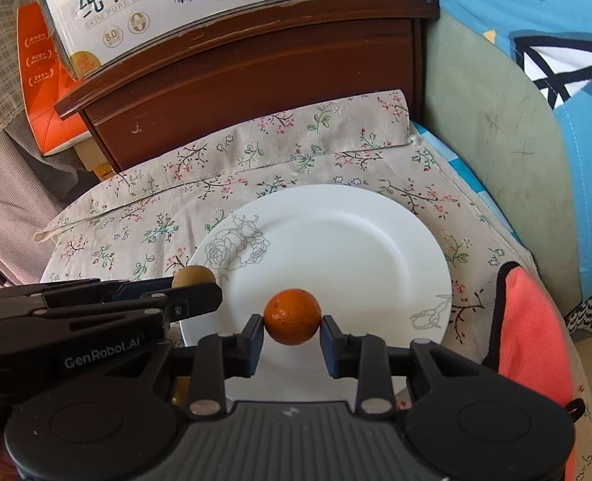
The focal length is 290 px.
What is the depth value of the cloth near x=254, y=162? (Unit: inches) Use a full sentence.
The cloth near x=254, y=162 lies at roughly 13.2 in from the camera.
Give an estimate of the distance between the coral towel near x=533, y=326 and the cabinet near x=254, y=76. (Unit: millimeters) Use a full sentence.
From the coral towel near x=533, y=326 to the cabinet near x=254, y=76 it is 356 mm.
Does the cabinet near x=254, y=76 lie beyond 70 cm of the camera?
no
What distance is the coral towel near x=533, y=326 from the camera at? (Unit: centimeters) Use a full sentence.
In this image, the depth of the coral towel near x=533, y=326 is roughly 13.9 cm.
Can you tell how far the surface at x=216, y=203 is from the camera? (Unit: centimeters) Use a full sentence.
Relative to the camera, the surface at x=216, y=203 sits at a depth of 30.4 cm.
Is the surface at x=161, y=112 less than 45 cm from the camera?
yes
